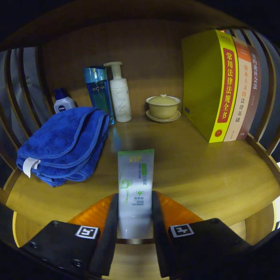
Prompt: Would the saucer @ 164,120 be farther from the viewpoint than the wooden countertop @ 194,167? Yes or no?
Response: Yes

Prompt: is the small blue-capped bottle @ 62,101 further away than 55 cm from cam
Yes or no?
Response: No

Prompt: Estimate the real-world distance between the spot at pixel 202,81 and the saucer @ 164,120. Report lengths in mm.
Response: 140 mm

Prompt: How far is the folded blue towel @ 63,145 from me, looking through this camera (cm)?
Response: 16.5 cm

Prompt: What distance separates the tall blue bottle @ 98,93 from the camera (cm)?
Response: 25.8 cm

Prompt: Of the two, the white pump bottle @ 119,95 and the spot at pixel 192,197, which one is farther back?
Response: The white pump bottle @ 119,95

